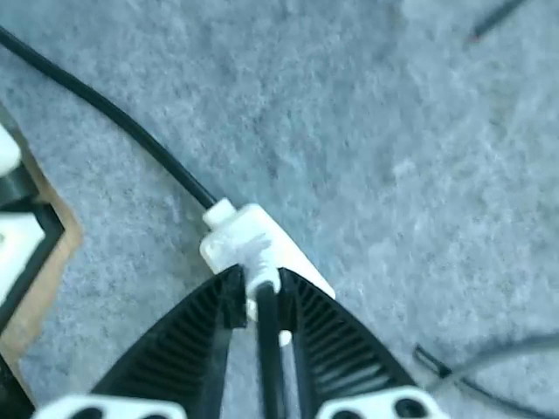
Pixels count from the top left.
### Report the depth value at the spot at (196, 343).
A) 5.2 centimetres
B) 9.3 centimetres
B

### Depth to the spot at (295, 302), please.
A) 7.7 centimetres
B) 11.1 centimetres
B

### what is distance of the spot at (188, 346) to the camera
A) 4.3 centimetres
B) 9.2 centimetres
B

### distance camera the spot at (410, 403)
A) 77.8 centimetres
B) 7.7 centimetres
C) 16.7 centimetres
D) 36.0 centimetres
B

